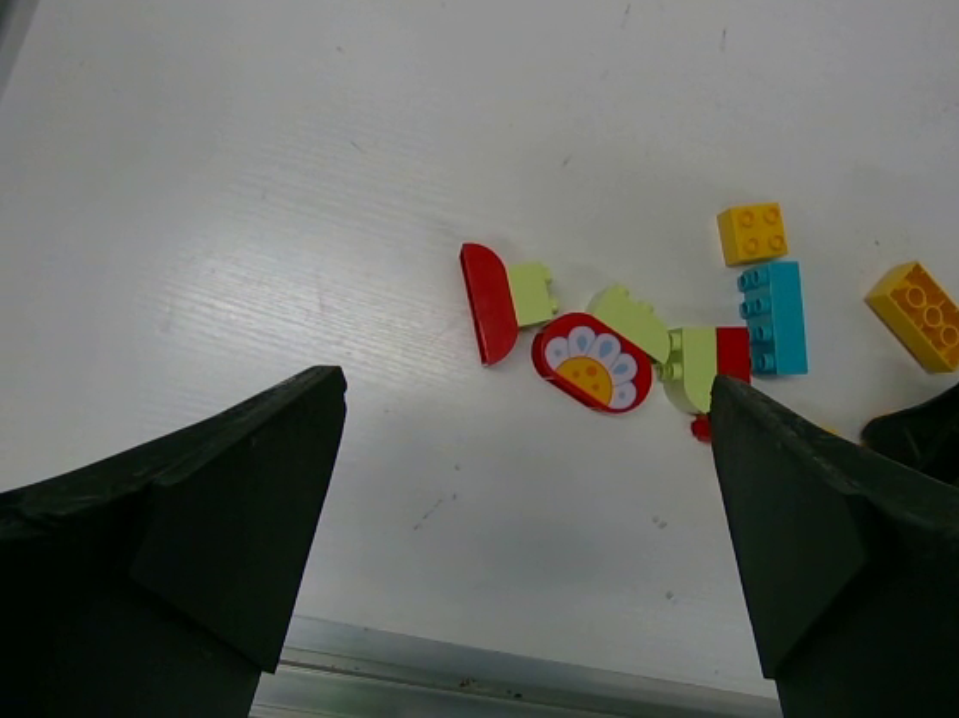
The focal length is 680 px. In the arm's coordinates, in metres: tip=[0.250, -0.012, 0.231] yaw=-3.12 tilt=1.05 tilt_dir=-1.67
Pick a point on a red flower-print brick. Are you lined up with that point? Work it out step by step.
Red flower-print brick: at (593, 363)
Spot straight below the gripper: (453, 405)
Gap right in the picture ≈ 0.068 m
Gap up in the picture ≈ 0.022 m
Picture right, in the arm's axes = (cos(yaw), sin(yaw)) = (cos(-3.12), sin(-3.12)) = (-1.000, -0.022)
Picture up, in the arm's axes = (-sin(yaw), cos(yaw)) = (0.022, -1.000)
Move = gap right × picture right + gap up × picture up = 0.068 × (-1.000, -0.022) + 0.022 × (0.022, -1.000) = (-0.068, -0.023) m
New position = tip + move = (0.250, -0.012) + (-0.068, -0.023) = (0.182, -0.035) m
Distance to move = √((-0.068)² + (-0.023)²) = 0.072 m
Lined up (within 0.02 m)? 0.072 ≥ 0.02, so no
